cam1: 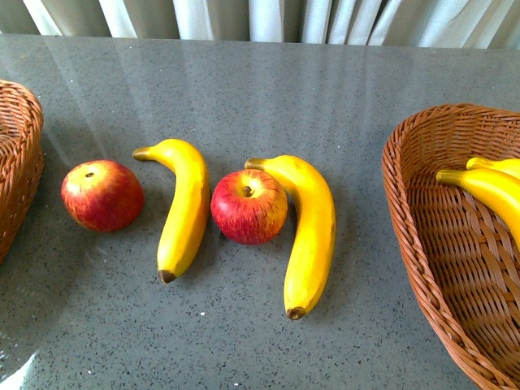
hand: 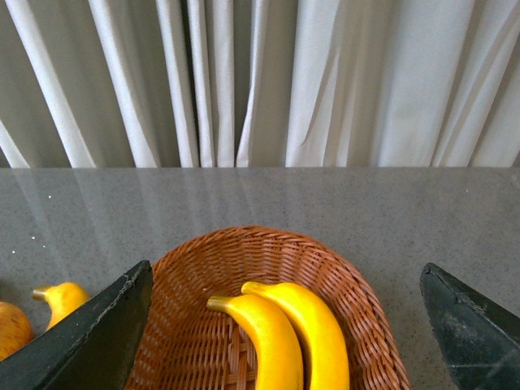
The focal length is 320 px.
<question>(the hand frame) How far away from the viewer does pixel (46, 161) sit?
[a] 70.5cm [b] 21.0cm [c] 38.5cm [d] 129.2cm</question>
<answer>[a] 70.5cm</answer>
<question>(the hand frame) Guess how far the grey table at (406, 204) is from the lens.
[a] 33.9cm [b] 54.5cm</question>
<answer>[b] 54.5cm</answer>
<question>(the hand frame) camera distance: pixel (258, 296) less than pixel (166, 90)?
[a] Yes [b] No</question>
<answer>[a] Yes</answer>
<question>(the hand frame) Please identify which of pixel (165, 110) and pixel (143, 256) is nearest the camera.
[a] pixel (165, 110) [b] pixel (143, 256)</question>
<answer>[b] pixel (143, 256)</answer>
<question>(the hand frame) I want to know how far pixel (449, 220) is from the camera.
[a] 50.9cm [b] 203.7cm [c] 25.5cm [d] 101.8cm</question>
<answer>[a] 50.9cm</answer>
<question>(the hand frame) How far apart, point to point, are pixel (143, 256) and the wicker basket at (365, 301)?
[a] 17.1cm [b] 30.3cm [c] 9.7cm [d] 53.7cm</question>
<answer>[b] 30.3cm</answer>
